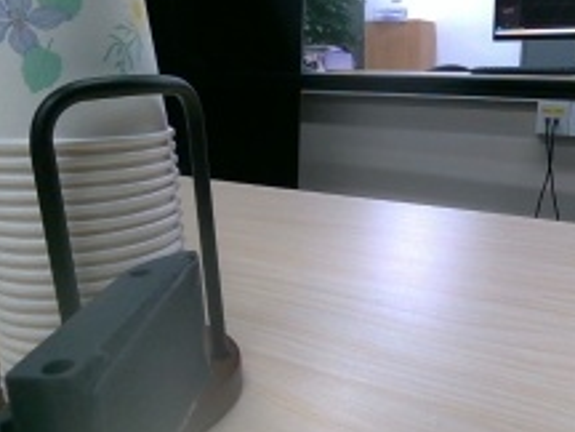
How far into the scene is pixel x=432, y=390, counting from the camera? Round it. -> Close to 24 centimeters.
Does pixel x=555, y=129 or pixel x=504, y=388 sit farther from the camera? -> The more distant is pixel x=555, y=129.
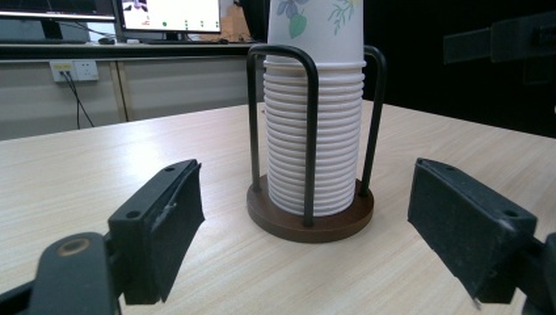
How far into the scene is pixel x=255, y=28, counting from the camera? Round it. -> Close to 184 centimeters.
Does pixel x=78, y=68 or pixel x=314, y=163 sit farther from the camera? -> The more distant is pixel x=78, y=68.
